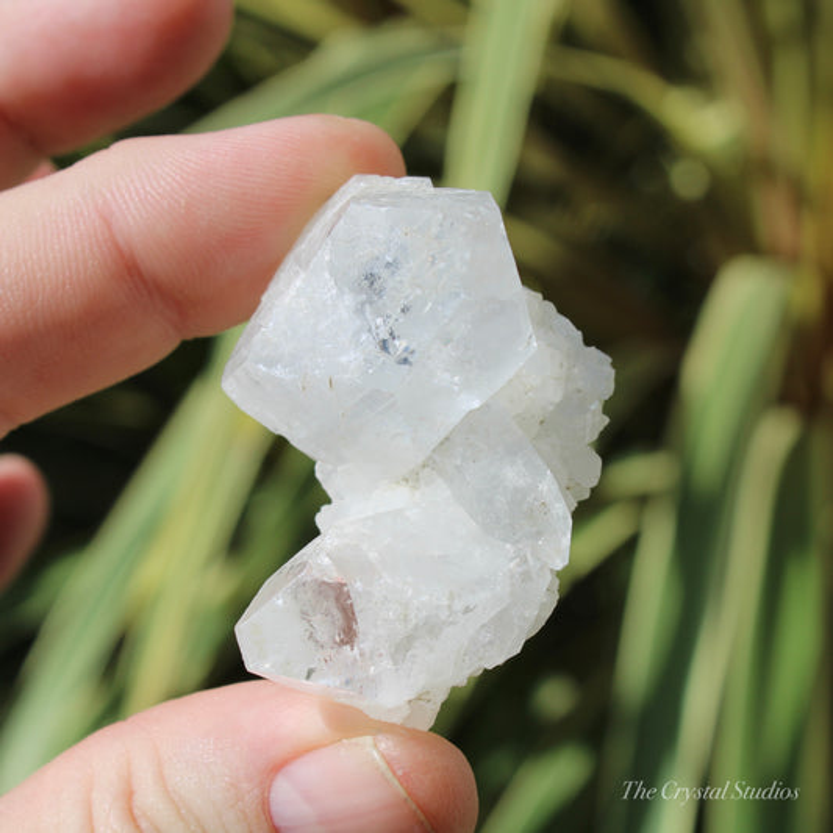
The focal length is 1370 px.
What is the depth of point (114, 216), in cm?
14.7
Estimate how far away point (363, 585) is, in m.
0.12
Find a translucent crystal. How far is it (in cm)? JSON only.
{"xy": [416, 444], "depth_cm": 11.7}
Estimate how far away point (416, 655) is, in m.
0.12
